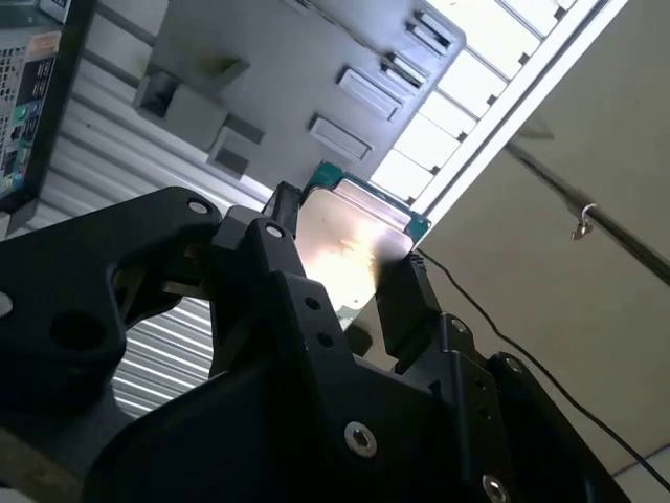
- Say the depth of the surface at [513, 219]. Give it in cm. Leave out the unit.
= 138.5
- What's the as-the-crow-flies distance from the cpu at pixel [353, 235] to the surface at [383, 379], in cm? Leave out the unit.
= 6.7
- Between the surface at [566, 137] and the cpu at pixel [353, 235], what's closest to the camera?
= cpu at pixel [353, 235]
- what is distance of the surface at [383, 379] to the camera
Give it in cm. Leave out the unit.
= 8.3
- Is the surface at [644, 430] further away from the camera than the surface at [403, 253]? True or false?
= true
